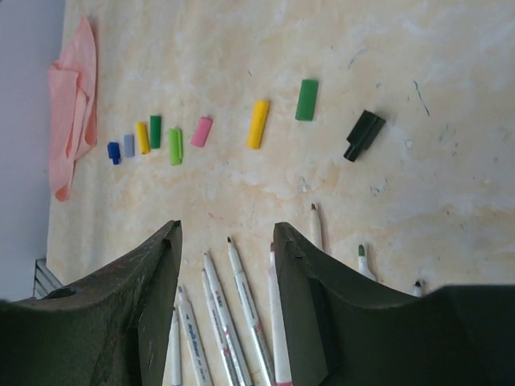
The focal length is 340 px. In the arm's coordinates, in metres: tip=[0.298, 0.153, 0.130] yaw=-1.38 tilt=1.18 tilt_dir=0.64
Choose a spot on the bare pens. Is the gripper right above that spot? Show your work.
Bare pens: pixel (241, 288)
Spot straight below the gripper: (356, 225)
Gap right in the picture ≈ -0.105 m
Gap up in the picture ≈ -0.057 m
Picture right, in the arm's axes = (cos(yaw), sin(yaw)) = (cos(-1.38), sin(-1.38)) = (0.190, -0.982)
Picture up, in the arm's axes = (-sin(yaw), cos(yaw)) = (0.982, 0.190)
Move = gap right × picture right + gap up × picture up = -0.105 × (0.190, -0.982) + (-0.057) × (0.982, 0.190) = (-0.076, 0.092) m
New position = tip + move = (0.298, 0.153) + (-0.076, 0.092) = (0.222, 0.245) m
Distance to move = √((-0.076)² + 0.092²) = 0.119 m
Lined up (within 0.02 m)? 0.119 ≥ 0.02, so no
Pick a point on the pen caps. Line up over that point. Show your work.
Pen caps: pixel (258, 124)
Spot straight below the gripper: (356, 225)
Gap right in the picture ≈ -0.080 m
Gap up in the picture ≈ 0.084 m
Picture right, in the arm's axes = (cos(yaw), sin(yaw)) = (cos(-1.38), sin(-1.38)) = (0.190, -0.982)
Picture up, in the arm's axes = (-sin(yaw), cos(yaw)) = (0.982, 0.190)
Move = gap right × picture right + gap up × picture up = -0.080 × (0.190, -0.982) + 0.084 × (0.982, 0.190) = (0.067, 0.095) m
New position = tip + move = (0.298, 0.153) + (0.067, 0.095) = (0.365, 0.248) m
Distance to move = √(0.067² + 0.095²) = 0.116 m
Lined up already (within 0.02 m)? 0.116 ≥ 0.02, so no
